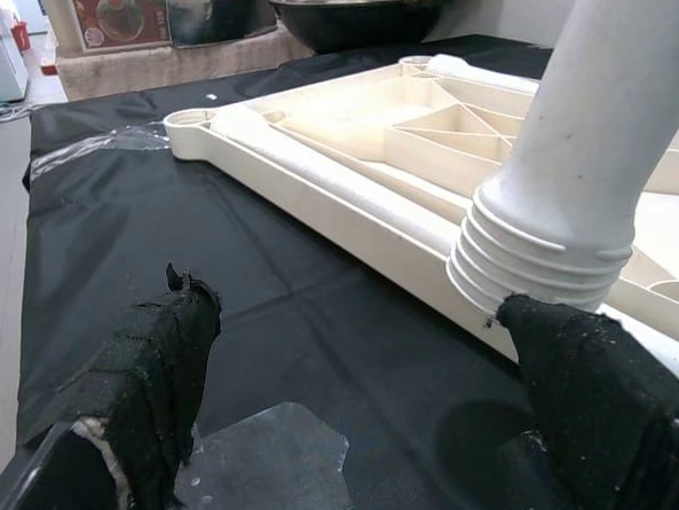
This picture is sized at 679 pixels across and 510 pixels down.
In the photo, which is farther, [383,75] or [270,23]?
[270,23]

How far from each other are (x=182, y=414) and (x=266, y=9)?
1125mm

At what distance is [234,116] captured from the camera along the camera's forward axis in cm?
42.3

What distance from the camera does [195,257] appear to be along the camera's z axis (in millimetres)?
320

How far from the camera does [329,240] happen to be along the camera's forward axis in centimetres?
33.1

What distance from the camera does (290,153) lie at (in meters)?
0.36

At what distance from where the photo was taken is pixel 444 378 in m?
0.23

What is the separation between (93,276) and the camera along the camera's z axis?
0.31m

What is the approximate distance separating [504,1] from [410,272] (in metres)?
0.79

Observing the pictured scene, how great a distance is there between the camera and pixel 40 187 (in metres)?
0.43

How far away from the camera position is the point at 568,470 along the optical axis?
80mm

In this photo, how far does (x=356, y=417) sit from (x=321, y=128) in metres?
0.29

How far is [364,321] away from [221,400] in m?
0.09

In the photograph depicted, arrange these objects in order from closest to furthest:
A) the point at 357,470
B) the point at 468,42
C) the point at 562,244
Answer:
the point at 562,244 → the point at 357,470 → the point at 468,42

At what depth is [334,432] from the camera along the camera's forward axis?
205 millimetres

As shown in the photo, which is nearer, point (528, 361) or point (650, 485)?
point (650, 485)

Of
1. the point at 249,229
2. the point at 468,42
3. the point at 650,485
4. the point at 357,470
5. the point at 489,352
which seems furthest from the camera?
the point at 468,42

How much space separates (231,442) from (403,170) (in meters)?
0.27

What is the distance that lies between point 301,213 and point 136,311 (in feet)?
0.86

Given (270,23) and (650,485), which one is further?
(270,23)

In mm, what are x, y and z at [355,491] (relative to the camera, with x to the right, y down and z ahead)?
(6, 93, 184)

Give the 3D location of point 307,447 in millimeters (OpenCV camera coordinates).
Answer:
(-14, 83, 200)

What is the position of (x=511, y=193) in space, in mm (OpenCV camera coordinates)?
(52, -19, 141)
